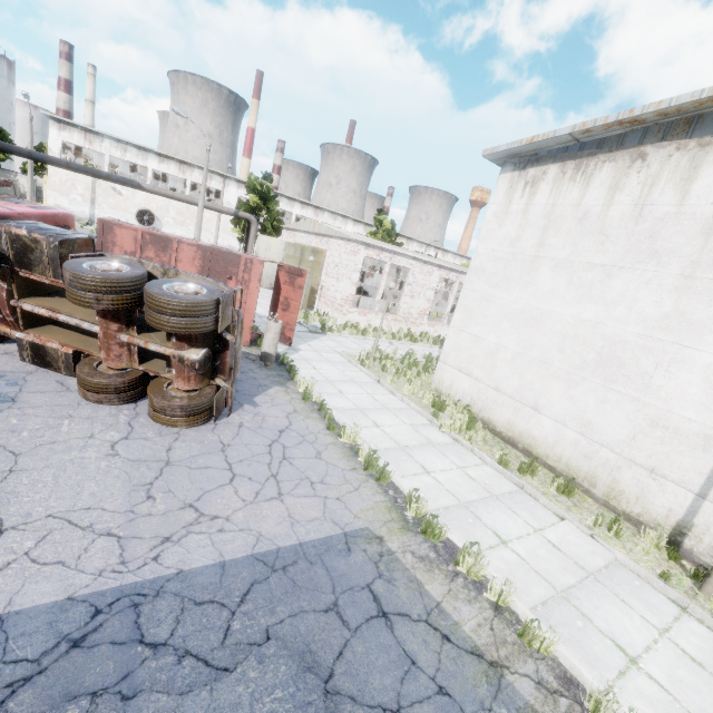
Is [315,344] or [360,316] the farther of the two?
[360,316]

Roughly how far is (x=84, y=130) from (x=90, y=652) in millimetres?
50503

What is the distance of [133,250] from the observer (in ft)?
39.2

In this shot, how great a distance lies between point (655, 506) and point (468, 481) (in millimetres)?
3863

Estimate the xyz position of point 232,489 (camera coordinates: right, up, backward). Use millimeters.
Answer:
(-1994, -2137, -5723)

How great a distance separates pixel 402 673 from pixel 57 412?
6.92 meters

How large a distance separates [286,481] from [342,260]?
17.2 m

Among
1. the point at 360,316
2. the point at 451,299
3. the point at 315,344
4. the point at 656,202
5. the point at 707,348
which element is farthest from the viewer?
the point at 451,299

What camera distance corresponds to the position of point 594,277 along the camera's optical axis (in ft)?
28.8

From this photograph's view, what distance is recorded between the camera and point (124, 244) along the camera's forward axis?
39.1 ft

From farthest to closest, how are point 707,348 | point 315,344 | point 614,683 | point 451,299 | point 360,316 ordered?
1. point 451,299
2. point 360,316
3. point 315,344
4. point 707,348
5. point 614,683

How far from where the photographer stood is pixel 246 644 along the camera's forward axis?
3633 mm

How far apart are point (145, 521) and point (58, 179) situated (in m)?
48.5

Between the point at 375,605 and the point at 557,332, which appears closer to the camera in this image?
the point at 375,605

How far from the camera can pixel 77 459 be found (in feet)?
18.0

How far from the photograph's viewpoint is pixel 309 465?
690 centimetres

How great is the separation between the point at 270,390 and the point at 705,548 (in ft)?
32.5

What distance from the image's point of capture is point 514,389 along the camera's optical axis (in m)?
10.3

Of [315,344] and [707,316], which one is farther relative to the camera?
[315,344]

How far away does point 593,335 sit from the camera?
8.70m

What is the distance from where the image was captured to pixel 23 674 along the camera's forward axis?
2.99 meters

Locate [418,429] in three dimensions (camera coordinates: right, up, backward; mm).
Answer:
(1669, -1970, -9625)

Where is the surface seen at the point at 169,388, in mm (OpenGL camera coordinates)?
(-3805, -647, -7270)
